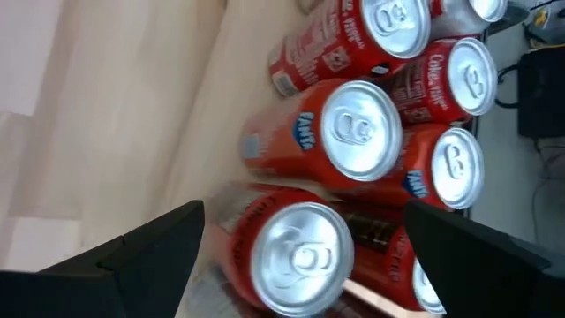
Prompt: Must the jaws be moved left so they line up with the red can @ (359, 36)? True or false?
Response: False

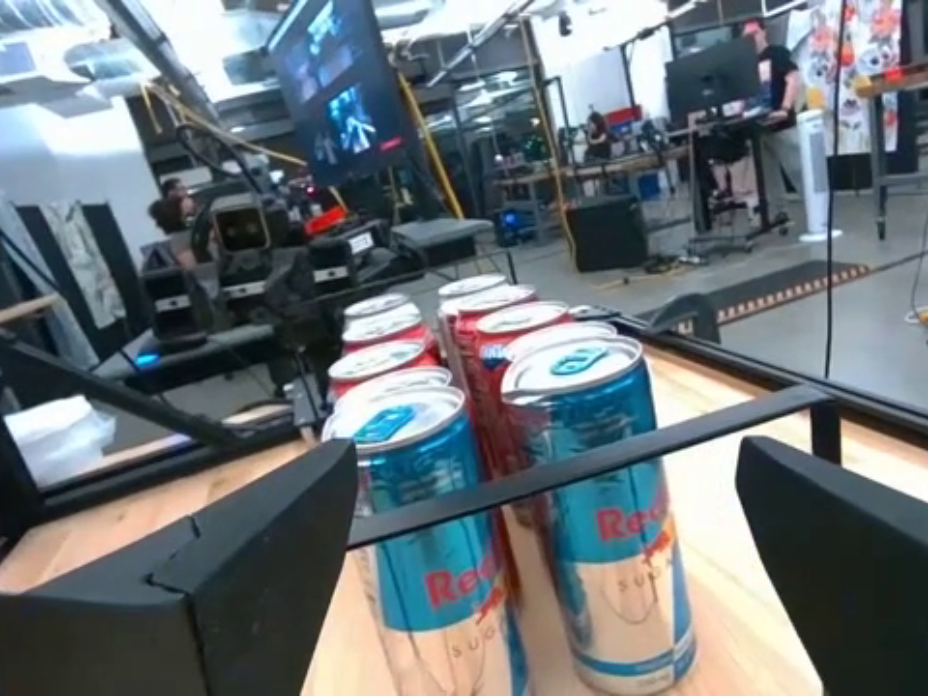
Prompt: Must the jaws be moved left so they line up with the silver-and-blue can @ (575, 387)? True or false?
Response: False

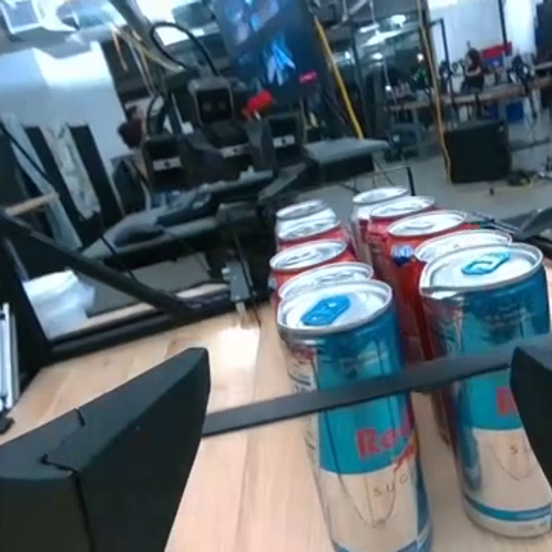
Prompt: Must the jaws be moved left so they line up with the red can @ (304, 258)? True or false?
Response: True

